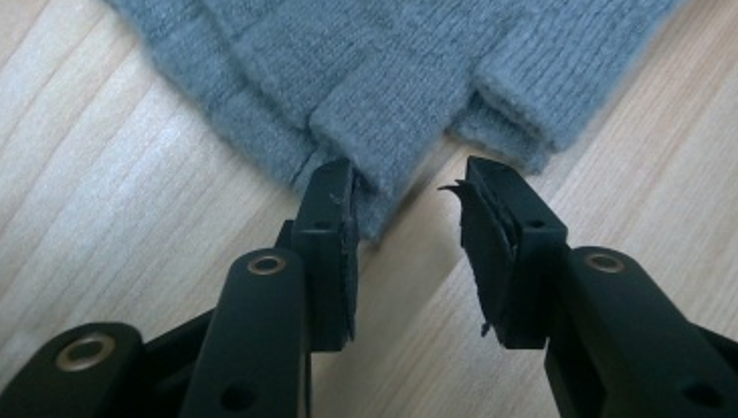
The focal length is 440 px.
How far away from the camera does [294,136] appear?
4.20 inches

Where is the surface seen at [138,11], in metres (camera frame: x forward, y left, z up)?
(0.107, 0.056, 0.048)

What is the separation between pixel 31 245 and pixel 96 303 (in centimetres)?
2.1

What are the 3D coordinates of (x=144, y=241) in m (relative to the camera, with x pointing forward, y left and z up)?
(0.109, 0.055, -0.008)

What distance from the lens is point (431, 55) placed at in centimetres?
10.6

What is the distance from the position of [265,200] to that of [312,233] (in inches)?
1.61

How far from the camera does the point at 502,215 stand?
81 mm

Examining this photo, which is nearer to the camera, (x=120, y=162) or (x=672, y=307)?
(x=672, y=307)

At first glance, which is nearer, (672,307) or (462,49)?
(672,307)

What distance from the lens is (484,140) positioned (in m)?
0.11

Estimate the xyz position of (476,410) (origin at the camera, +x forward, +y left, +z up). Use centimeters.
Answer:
(11.1, -2.7, -5.1)

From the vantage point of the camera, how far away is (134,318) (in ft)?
0.35

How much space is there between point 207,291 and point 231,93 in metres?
0.05

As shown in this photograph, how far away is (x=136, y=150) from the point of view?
112 mm

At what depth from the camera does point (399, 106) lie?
103 mm

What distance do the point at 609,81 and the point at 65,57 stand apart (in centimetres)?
13.5

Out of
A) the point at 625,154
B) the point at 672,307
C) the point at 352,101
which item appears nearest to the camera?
the point at 672,307

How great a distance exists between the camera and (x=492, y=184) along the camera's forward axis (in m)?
0.09

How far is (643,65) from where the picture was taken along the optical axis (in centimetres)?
12.6

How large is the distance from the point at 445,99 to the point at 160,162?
73 millimetres

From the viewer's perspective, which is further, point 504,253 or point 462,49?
point 462,49

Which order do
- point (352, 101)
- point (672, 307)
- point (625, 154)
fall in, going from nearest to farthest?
point (672, 307) → point (352, 101) → point (625, 154)

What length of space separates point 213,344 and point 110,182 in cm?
7.2
